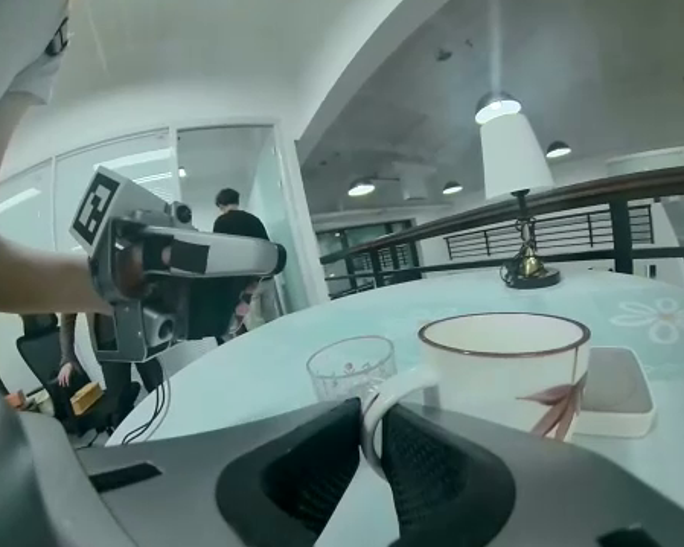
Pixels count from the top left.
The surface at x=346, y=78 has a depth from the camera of 1.34 m.
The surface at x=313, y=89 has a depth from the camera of 1.71 m.
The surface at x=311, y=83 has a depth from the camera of 1.72 m.
